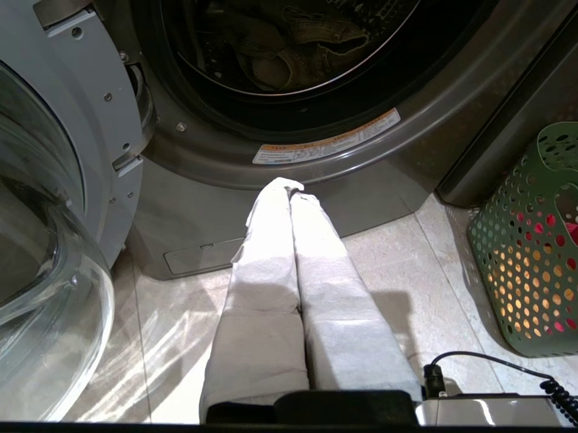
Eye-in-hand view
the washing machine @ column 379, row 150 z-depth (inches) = 25.6
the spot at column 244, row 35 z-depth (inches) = 30.5
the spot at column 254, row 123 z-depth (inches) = 21.8
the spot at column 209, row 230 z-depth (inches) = 26.8
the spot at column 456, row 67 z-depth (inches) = 22.9
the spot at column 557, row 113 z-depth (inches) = 28.0
